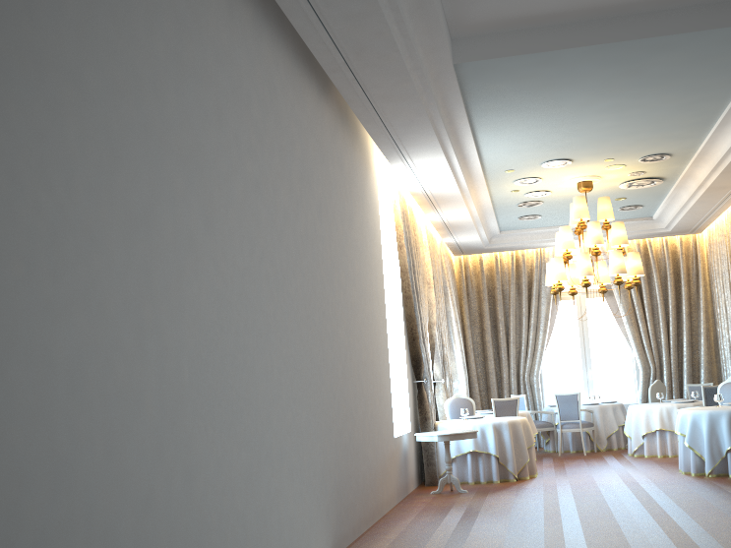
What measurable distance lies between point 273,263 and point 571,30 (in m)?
3.78

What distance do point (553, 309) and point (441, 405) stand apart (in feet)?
15.1

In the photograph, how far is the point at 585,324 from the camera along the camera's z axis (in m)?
18.2

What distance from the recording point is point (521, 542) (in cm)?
730

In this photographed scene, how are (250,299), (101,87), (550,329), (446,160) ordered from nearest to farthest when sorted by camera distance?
1. (101,87)
2. (250,299)
3. (446,160)
4. (550,329)

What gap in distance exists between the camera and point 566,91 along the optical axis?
9.14 meters

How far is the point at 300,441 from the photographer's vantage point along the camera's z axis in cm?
647

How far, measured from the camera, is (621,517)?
27.3 feet

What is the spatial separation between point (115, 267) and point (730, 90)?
25.6 ft

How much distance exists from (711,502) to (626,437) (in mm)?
7285

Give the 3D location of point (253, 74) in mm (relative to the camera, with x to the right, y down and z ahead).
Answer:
(-786, -1397, 6130)

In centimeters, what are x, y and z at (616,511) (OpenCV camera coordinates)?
(251, 237, 869)

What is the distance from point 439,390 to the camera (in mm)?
14670

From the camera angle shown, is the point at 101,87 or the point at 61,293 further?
the point at 101,87

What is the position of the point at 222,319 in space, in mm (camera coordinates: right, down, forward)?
(-835, 265, 5097)

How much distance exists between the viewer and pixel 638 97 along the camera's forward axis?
9517 millimetres

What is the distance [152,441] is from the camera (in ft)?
13.2

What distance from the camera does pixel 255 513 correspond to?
17.5 feet

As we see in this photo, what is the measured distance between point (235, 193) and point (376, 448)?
4.58m

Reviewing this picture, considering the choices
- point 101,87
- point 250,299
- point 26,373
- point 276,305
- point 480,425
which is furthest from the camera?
point 480,425

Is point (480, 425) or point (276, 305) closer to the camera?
point (276, 305)

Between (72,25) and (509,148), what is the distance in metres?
8.16

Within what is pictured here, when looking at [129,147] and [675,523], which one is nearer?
[129,147]
